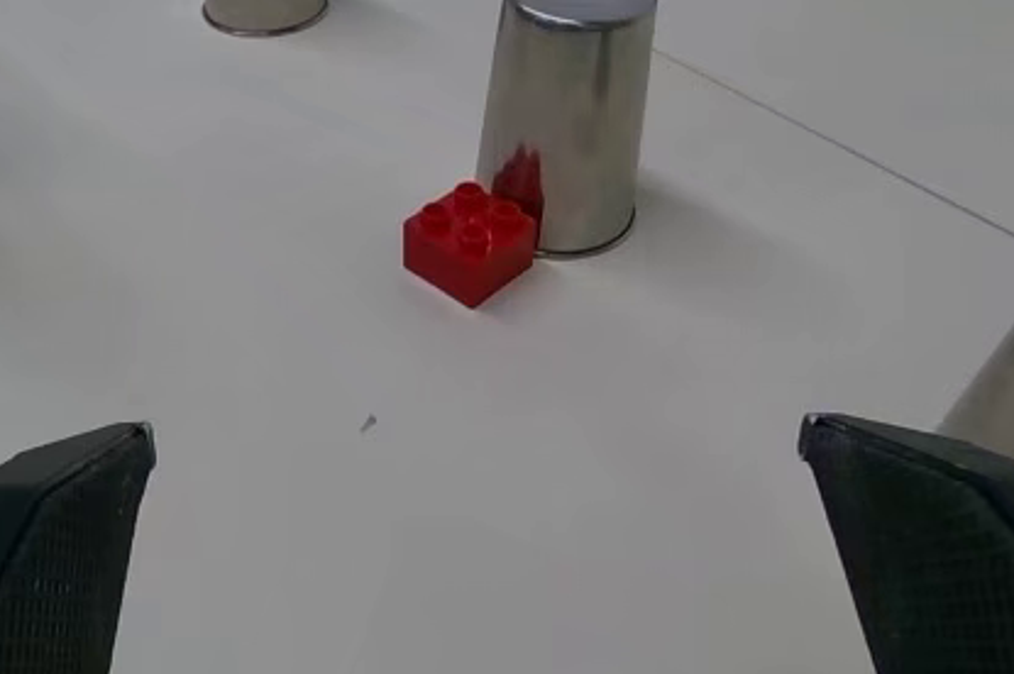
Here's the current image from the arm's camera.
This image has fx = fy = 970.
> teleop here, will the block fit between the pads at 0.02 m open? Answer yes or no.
no
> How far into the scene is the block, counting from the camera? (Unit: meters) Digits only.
0.282
